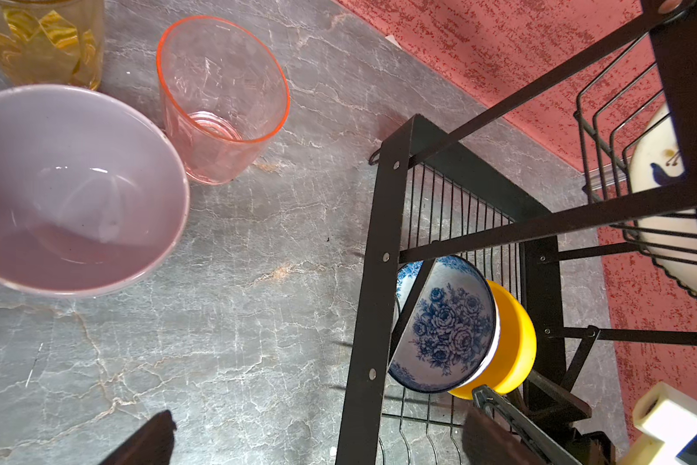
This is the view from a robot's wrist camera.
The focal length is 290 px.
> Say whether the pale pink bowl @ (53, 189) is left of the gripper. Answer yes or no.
yes
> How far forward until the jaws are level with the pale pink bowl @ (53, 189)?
Approximately 14.8 cm.
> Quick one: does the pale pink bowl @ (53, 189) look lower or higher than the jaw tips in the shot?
Higher.
